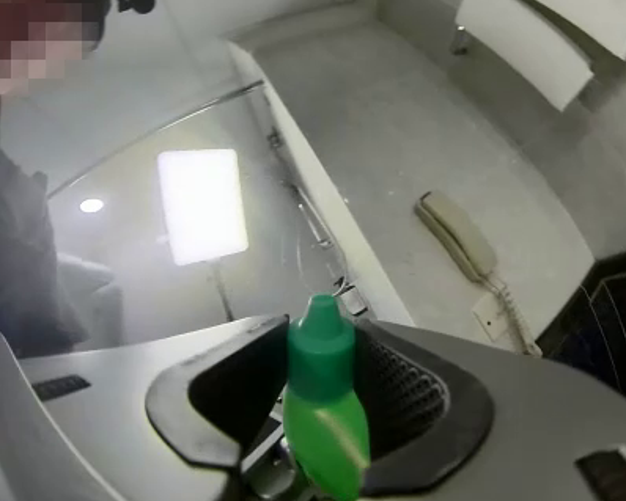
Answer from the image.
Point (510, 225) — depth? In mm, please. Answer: about 489 millimetres
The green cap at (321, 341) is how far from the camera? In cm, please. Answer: about 9.3 centimetres
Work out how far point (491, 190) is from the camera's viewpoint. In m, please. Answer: about 0.509 metres
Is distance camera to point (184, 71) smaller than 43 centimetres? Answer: no
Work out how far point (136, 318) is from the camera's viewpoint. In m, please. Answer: about 1.281 metres
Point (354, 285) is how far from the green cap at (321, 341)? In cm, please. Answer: about 87.8 centimetres
